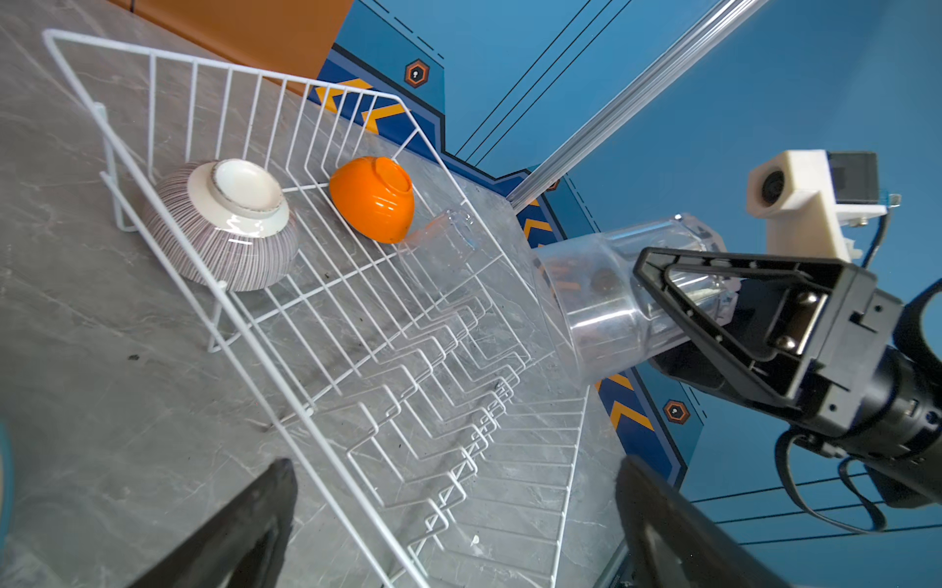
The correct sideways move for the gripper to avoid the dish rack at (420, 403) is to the right.
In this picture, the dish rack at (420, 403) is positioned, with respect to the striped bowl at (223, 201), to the right.
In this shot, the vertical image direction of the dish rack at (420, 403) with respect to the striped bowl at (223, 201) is down.
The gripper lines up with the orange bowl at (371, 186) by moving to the left.
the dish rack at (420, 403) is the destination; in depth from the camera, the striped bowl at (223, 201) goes farther
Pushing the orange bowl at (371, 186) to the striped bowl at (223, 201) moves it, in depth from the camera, closer
